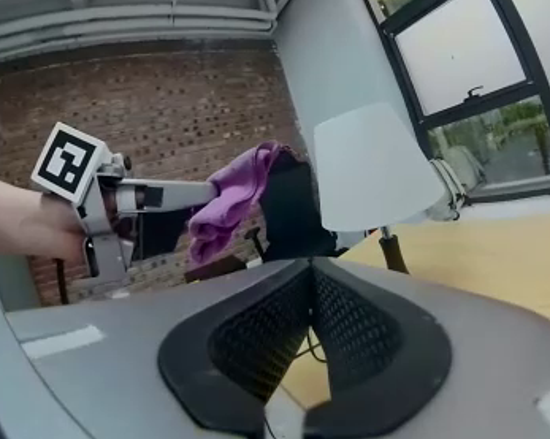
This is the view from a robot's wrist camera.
[request] In this picture, how far from the camera is point (531, 209)? Use a full sentence.
[reply] Point (531, 209) lies at roughly 3 ft from the camera.
[request] Point to the cloth. If it isn't there, say "NOT_FOUND".
[reply] (225, 194)
[request] How far does point (94, 127) lie from the point of view of this shot? Use a full sentence.
[reply] The camera's distance to point (94, 127) comes out to 5 ft.
